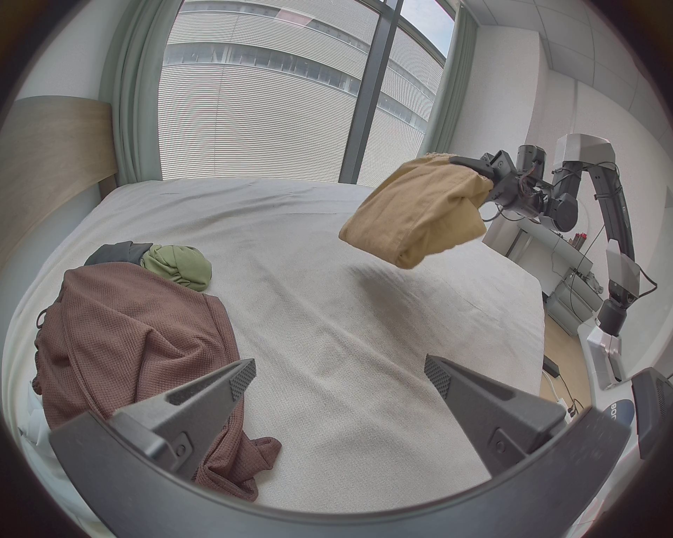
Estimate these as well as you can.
How far away from the viewer does the point at <429, 135> sit?
[A] 138.6 cm
[B] 211.5 cm
A
Find the depth of the point at <281, 269>.
[A] 5.4 cm
[B] 33.4 cm
[C] 18.2 cm
[D] 9.9 cm
B
Straight-line distance, the point at <281, 269> to the point at <501, 270>?
[A] 129.9 cm
[B] 86.4 cm
B
how far the point at <429, 135> from the point at <322, 112>
[A] 195.7 cm
[B] 107.0 cm
B
Camera-to-point at <463, 259> range?
[A] 58.6 cm
[B] 88.7 cm
A
How far back from the lens is the point at <501, 270>?
[A] 62.0 cm
[B] 225.0 cm
[C] 428.8 cm
[D] 118.1 cm
A
Q: distance between the point at <463, 259> and the point at <408, 413>?
[A] 36.7 cm
[B] 60.3 cm
[C] 98.8 cm
[D] 162.1 cm
B
